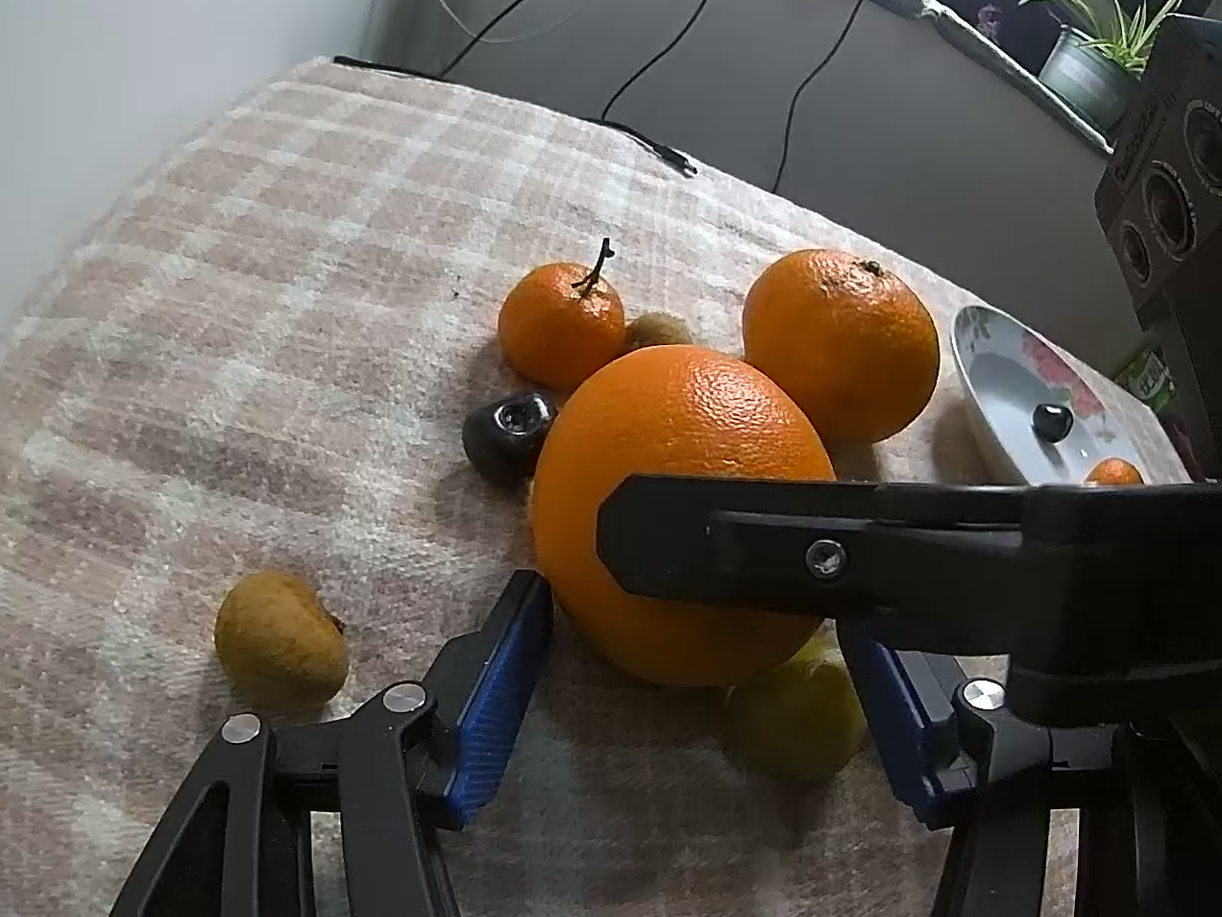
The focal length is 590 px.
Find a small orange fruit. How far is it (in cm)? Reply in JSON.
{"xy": [837, 328], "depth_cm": 17.7}
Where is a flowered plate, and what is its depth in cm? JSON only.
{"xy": [1013, 372], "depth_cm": 30.8}
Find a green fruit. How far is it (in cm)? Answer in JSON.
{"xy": [794, 723], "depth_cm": 11.2}
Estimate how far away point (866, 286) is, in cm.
18.3
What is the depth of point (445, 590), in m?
0.118
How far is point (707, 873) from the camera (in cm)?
9.9
